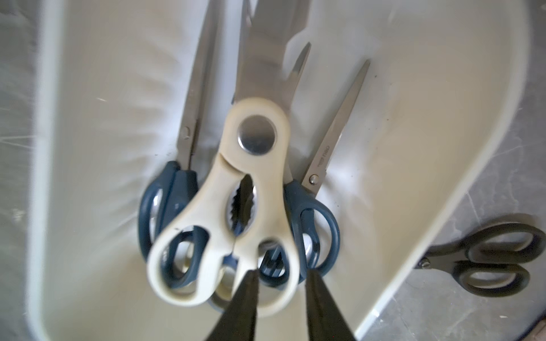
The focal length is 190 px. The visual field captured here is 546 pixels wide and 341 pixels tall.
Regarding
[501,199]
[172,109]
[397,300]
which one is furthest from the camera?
[397,300]

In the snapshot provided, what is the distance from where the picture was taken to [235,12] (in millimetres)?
116

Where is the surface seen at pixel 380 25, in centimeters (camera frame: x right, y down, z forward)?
(6.4, -8.5, 11.9)

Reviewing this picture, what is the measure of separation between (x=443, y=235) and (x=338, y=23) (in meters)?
0.183

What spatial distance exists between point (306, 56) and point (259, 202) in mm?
90

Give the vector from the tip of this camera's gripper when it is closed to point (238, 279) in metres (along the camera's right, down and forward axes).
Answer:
(-0.024, 0.011, 0.021)

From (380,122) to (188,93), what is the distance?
13.4 centimetres

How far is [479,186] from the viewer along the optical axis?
156 millimetres

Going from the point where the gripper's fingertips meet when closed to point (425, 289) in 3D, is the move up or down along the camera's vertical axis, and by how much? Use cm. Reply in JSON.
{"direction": "down", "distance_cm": 5.8}

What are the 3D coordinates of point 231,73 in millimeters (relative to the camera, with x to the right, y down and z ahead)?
(-29, -59, 125)

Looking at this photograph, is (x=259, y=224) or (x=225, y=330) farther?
(x=259, y=224)

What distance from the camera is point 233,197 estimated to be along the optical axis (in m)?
0.102

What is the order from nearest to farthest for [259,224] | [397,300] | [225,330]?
[225,330], [259,224], [397,300]

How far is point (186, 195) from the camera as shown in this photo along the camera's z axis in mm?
115

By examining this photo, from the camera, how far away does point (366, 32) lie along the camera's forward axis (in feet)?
0.394

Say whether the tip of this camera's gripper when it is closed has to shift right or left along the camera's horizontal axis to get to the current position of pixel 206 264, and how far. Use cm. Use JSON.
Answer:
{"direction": "left", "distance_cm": 4.2}

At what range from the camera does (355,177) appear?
149mm

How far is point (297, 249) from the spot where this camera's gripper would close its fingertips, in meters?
0.028

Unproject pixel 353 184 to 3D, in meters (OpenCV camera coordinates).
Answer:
(0.060, 0.010, 0.150)

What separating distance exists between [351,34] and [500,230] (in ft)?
0.648

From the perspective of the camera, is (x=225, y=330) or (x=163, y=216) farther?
(x=163, y=216)

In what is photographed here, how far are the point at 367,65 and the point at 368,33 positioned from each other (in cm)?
1.7

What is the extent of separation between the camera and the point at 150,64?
121 mm

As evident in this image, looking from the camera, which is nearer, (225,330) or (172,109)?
(225,330)

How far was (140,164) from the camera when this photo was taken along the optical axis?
13.6cm

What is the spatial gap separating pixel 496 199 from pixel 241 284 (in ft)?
0.706

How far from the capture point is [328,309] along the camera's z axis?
6.8 centimetres
